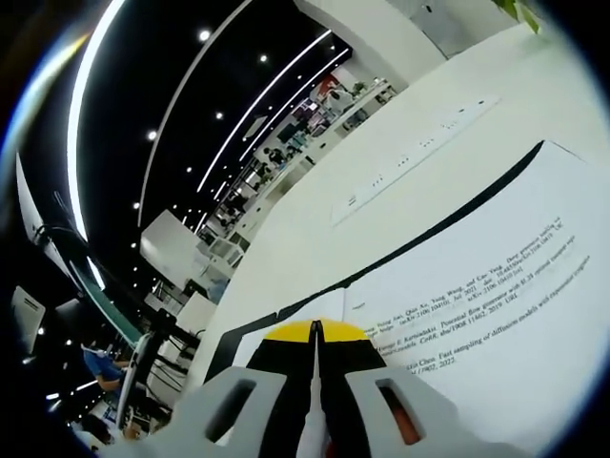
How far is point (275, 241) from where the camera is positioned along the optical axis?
0.482m

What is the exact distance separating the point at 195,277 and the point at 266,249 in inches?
164.34

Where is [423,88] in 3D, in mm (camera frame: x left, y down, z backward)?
(-343, -449, -430)

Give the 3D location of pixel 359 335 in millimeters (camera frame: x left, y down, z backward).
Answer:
(-23, 50, -88)

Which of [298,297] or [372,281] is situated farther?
[298,297]

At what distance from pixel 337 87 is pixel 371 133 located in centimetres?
647.9

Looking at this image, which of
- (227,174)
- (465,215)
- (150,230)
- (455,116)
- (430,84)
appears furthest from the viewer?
(227,174)

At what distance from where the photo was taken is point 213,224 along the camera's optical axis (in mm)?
4942

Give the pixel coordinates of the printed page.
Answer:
[496, 277]

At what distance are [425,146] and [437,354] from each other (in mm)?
246

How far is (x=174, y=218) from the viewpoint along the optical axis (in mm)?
4068

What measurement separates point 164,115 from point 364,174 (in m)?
3.001

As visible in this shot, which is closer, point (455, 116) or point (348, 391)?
point (348, 391)

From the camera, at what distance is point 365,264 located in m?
0.172

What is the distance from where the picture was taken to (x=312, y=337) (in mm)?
90

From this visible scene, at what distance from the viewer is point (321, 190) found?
18.66 inches

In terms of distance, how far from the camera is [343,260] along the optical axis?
20.5cm

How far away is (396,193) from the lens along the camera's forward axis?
0.207 m
